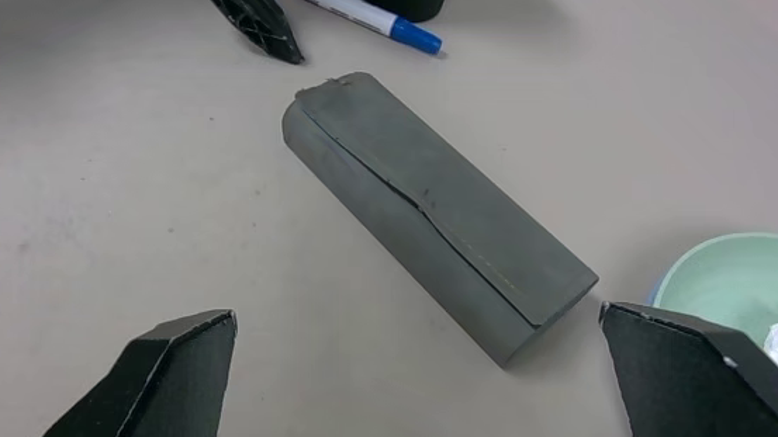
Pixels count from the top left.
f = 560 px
### For someone looking through this camera's viewfinder, is the green plate located at (x=737, y=281) on their left or right?
A. left
B. right
B

### In a per-half count of items, which half's total, right or left, does the green plate located at (x=737, y=281) not add to?
A. right
B. left
B

